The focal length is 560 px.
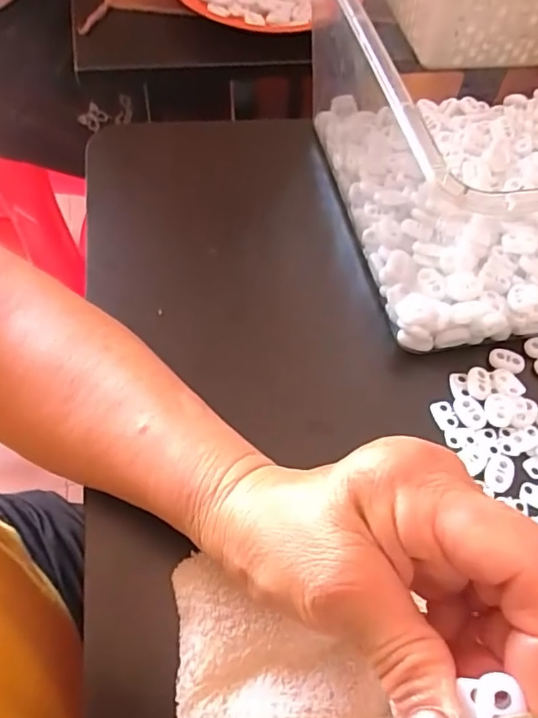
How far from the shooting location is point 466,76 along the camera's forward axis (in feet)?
1.800

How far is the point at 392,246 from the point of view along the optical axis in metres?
0.374

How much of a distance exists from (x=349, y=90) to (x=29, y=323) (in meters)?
0.326

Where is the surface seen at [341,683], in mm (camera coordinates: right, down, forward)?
(31, 138, 231)

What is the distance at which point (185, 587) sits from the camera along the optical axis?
0.254 m

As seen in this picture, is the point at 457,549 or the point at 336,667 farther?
the point at 336,667

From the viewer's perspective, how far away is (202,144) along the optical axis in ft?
1.498

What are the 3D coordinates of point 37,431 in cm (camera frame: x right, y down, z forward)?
(-10.4, 3.4, 26.0)

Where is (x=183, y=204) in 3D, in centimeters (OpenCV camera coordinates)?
(-6.7, -12.2, 46.2)

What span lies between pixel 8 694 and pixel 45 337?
16.3 cm

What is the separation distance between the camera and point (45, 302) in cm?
29.4

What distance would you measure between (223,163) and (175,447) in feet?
0.950

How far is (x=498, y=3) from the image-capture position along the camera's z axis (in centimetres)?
49.0

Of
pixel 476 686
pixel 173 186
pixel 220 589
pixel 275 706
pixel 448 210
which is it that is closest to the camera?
pixel 476 686

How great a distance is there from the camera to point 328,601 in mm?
166

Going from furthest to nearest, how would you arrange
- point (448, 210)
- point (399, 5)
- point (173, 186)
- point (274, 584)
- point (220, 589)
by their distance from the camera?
point (399, 5) > point (173, 186) > point (448, 210) > point (220, 589) > point (274, 584)

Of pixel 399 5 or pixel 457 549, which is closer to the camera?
pixel 457 549

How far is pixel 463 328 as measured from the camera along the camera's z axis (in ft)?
1.119

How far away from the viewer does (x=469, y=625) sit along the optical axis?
0.634ft

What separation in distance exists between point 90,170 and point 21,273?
198mm

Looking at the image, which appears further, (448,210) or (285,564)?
(448,210)

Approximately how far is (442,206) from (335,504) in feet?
0.882

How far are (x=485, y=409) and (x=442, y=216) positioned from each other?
13.4 cm
